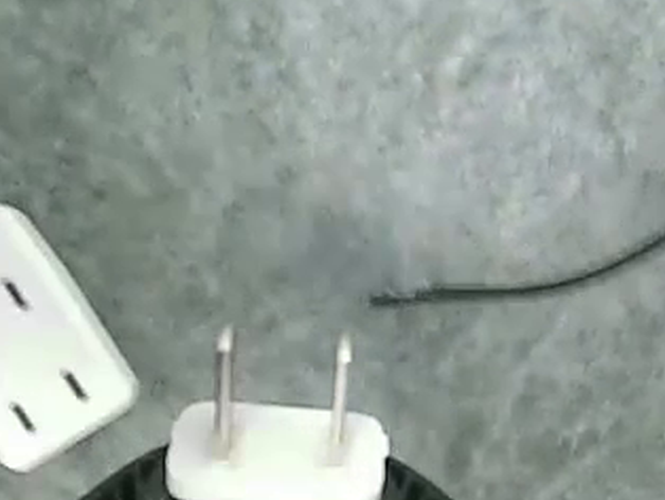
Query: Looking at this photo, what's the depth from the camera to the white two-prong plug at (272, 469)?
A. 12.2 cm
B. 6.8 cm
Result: A.
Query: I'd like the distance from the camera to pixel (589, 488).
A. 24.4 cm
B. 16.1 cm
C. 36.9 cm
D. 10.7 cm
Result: A.
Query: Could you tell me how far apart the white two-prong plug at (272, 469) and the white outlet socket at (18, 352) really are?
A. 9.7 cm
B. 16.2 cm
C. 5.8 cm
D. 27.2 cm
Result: A.
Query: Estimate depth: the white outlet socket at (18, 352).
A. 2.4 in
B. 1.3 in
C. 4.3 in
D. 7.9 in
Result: D.
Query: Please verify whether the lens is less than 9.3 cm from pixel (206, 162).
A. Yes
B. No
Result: B.
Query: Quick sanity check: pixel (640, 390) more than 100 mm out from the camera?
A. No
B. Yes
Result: B.
